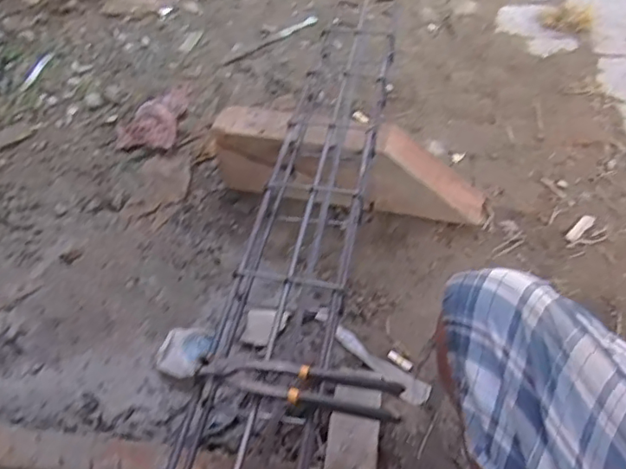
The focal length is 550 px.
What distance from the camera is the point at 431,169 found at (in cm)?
95.2

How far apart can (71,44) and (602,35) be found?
1.26 metres

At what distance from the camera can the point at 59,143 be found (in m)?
1.18

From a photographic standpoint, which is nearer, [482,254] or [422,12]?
[482,254]

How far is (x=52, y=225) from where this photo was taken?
41.28 inches

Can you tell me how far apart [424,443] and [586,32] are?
1.03 metres

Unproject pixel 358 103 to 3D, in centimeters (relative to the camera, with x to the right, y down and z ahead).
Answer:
(9.6, -27.9, 117.6)

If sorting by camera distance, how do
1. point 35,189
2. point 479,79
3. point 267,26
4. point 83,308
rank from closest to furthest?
point 83,308 < point 35,189 < point 479,79 < point 267,26

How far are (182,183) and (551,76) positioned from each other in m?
0.83

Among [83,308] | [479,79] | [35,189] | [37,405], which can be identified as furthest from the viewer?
[479,79]

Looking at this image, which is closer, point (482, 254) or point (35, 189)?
point (482, 254)

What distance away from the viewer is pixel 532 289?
0.51 metres

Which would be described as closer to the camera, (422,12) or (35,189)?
(35,189)

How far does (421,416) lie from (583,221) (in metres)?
0.47

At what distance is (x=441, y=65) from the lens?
4.123 feet

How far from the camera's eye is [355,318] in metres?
0.90

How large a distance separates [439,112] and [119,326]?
0.76m

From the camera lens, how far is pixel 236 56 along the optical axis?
134.5 centimetres

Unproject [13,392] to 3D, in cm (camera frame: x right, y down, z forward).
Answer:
(-44.5, 23.5, 84.1)

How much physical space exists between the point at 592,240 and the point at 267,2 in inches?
38.78

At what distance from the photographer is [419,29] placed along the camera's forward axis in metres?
1.41

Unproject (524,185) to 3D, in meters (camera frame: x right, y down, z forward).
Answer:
(0.396, -0.092, 1.026)

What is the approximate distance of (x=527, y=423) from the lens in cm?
44.8
